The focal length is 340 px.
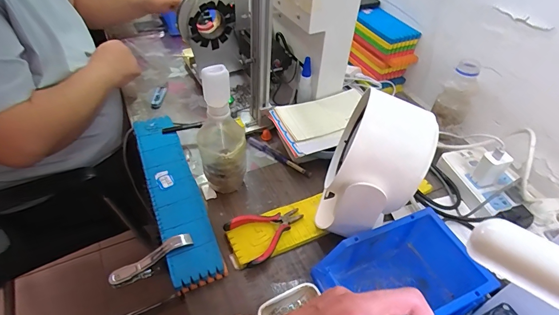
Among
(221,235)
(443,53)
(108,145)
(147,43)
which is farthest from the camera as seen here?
(147,43)

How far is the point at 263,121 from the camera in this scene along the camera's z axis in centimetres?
66.7

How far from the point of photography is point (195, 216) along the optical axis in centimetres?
51.9

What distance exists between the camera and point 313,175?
613 millimetres

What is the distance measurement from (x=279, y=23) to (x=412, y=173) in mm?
466

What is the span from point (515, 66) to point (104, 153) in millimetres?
817

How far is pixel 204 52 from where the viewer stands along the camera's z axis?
750mm

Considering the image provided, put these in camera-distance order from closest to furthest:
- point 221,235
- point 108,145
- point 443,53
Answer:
point 221,235
point 443,53
point 108,145

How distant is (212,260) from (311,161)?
27.5 centimetres

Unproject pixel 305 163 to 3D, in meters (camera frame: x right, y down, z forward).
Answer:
(0.049, 0.010, 0.642)

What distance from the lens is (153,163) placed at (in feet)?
1.970

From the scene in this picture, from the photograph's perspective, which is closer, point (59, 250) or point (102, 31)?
point (59, 250)

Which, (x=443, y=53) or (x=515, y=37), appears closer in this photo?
(x=515, y=37)

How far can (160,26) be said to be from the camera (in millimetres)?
1124

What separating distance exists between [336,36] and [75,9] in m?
0.789

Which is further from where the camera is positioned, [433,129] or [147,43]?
[147,43]

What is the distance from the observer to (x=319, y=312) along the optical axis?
251mm

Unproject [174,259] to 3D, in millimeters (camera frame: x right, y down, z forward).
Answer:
(-143, 138, 464)

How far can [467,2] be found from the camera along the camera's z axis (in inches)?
24.33

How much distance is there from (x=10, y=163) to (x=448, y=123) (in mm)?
755

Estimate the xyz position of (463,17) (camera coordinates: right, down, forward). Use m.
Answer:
(0.341, -0.260, 0.634)

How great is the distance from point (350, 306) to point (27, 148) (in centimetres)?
50.6

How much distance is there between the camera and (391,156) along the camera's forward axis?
1.308 feet
